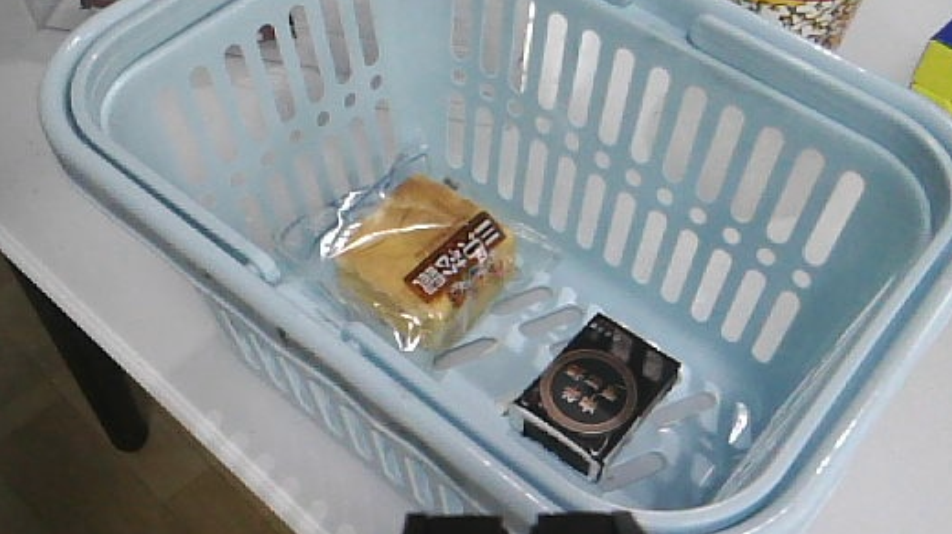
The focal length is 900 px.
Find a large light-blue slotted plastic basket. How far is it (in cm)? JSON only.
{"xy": [876, 317], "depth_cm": 28.8}
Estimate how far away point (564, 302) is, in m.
0.509
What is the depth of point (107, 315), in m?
0.502
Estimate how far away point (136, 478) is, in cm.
126.3
